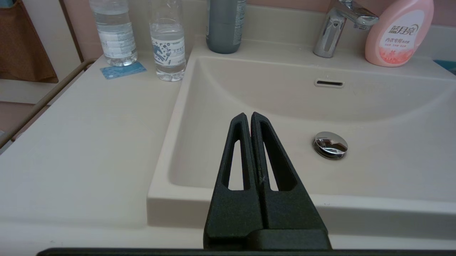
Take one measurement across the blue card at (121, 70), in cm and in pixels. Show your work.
Real span ≈ 8.1 cm
Opposite edges: (103, 74), (142, 66)
Span in the image = √((142 − 103)² + (74 − 66)²) = 40 px
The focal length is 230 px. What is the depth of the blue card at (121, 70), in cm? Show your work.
Depth = focal length × real span / span in the image = 230 × 8.1 / 40 = 46.6 cm
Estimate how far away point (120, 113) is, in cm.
38.7
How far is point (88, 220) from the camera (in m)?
0.255
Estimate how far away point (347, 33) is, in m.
0.534
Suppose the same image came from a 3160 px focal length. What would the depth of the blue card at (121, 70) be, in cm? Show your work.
Depth = focal length × real span / span in the image = 3160 × 8.1 / 40 = 639.9 cm
